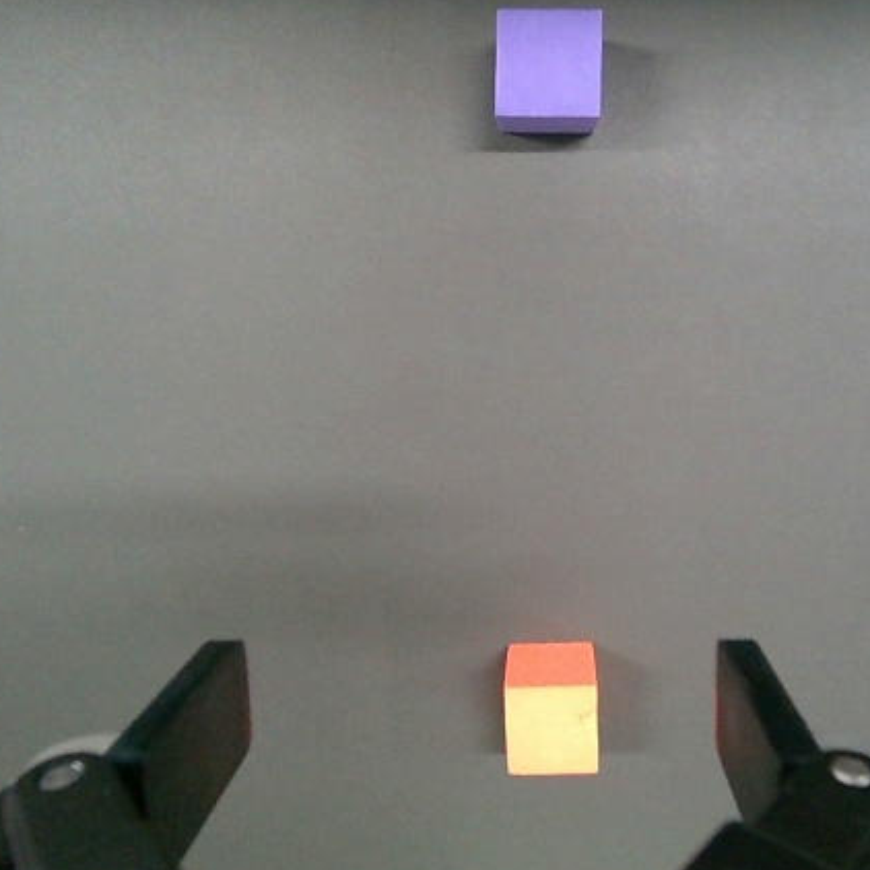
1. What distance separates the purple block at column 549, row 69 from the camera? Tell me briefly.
Maybe 0.464m.
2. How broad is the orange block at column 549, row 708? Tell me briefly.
roughly 0.061m
